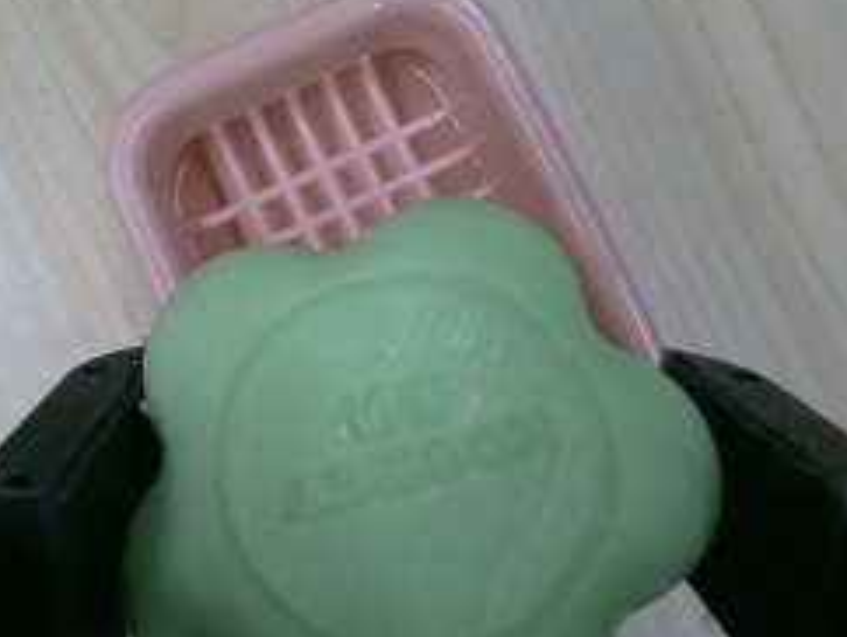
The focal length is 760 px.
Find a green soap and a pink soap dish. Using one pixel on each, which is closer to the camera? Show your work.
Green soap: pixel (432, 498), depth ≈ 6.8 cm
Pink soap dish: pixel (362, 113), depth ≈ 15.5 cm
Depths: 6.8 < 15.5
Closer: green soap
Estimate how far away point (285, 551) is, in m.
0.069
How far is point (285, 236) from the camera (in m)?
0.156
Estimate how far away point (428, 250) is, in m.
0.072
